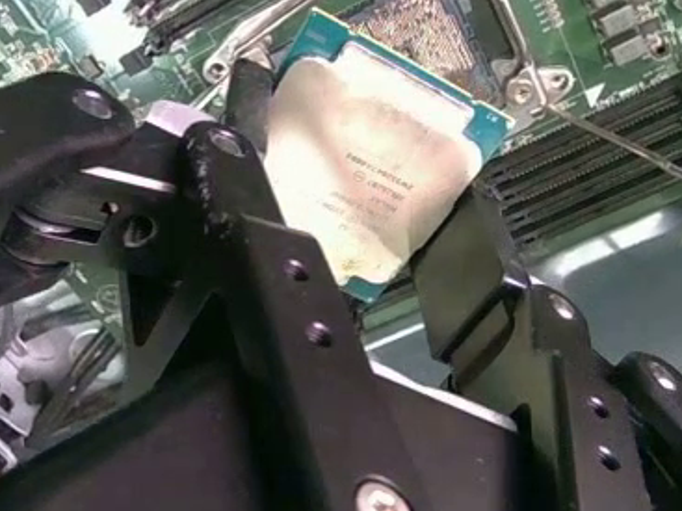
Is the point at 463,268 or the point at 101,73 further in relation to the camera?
the point at 101,73

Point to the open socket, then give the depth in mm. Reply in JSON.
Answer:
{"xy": [443, 6], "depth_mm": 220}

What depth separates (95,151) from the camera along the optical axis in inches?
3.76

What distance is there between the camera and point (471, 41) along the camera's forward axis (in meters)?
0.227

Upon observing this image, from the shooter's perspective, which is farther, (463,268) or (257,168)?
(463,268)

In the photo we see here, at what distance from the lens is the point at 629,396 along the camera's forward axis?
0.116m

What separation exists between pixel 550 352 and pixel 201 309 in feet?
0.167

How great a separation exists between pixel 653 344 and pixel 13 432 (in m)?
0.253

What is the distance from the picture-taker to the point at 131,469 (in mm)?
63

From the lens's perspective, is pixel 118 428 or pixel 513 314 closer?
pixel 118 428

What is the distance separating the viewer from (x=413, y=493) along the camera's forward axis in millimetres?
67

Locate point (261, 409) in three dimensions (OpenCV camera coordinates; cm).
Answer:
(-0.8, 1.5, 7.2)

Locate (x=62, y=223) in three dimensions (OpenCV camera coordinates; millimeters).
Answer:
(-39, -4, 100)

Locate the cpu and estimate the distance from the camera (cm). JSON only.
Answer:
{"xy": [374, 168], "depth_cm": 14.2}

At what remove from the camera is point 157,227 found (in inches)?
4.13

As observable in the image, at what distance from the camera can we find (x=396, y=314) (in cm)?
28.8

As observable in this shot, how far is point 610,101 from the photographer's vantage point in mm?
243

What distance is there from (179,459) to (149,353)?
36mm

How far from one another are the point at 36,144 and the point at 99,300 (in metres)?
0.206
